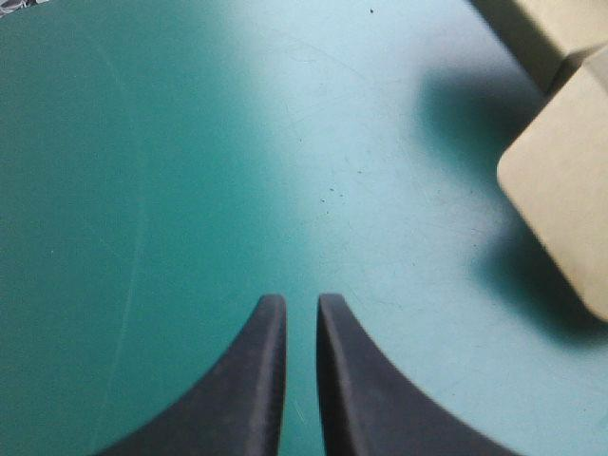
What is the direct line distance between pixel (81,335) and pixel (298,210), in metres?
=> approx 0.194 m
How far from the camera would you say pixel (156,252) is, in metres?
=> It's 0.393 m away.
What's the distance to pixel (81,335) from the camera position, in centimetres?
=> Pixel (81,335) sits about 36.2 cm away.
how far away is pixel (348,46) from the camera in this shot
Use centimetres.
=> Pixel (348,46) sits about 49.7 cm away.
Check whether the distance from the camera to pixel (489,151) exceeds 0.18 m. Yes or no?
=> Yes.
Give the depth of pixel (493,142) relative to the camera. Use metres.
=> The camera is 0.404 m from pixel (493,142).
